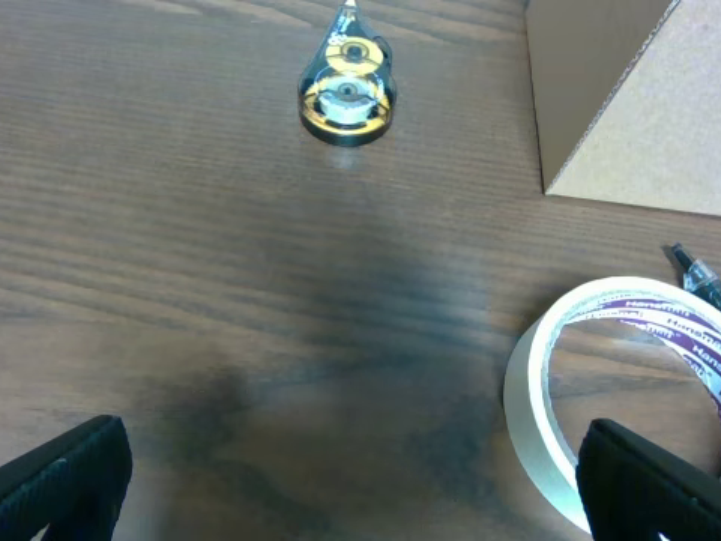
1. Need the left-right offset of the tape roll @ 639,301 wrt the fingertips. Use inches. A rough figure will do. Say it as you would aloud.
Four inches right.
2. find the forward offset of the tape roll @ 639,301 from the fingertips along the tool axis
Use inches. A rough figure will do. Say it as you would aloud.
Three inches.
